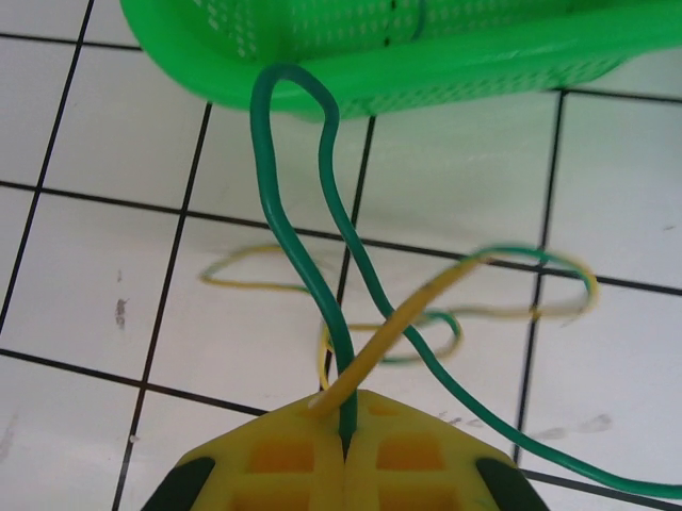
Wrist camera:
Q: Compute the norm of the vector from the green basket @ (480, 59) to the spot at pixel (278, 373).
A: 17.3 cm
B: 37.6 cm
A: A
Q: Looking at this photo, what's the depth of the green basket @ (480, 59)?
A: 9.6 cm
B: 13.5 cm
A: B
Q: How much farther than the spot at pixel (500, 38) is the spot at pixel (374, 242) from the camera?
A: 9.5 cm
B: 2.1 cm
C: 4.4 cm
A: A
